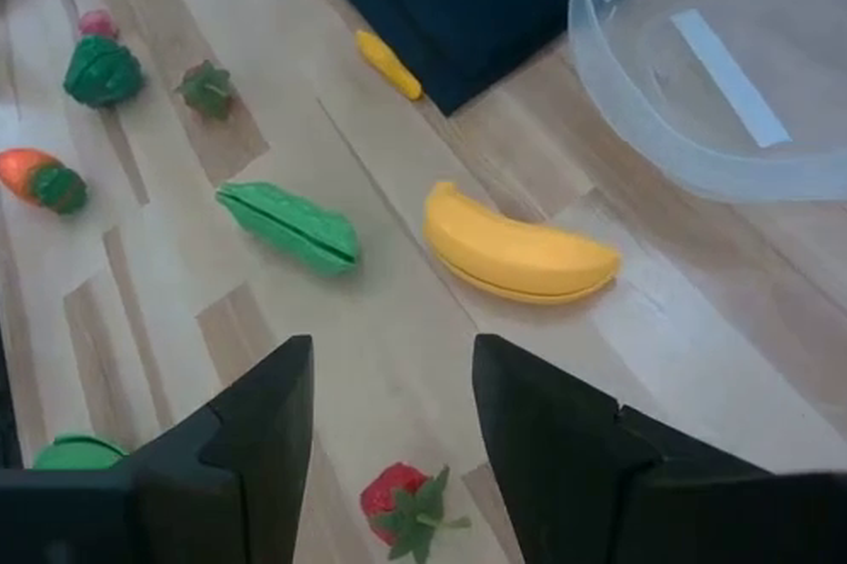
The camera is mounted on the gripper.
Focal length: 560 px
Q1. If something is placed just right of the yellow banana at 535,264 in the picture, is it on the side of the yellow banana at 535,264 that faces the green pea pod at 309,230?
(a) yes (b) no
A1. b

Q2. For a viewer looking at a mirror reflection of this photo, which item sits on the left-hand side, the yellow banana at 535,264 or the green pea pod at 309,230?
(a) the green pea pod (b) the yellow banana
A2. b

